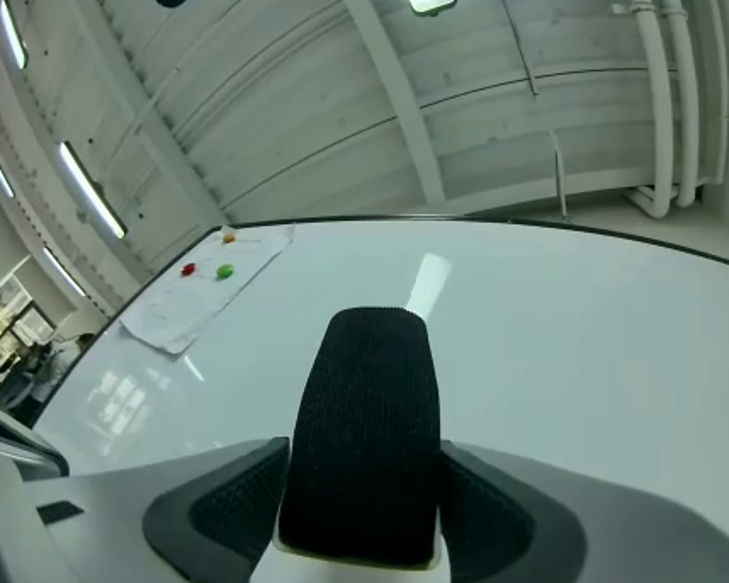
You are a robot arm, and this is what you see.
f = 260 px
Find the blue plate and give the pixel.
The camera can't see the blue plate from here.
Which of the eraser or the spot at (310,347) is the shorter distance from the camera?
The eraser.
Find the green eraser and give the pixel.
I don't see a green eraser.
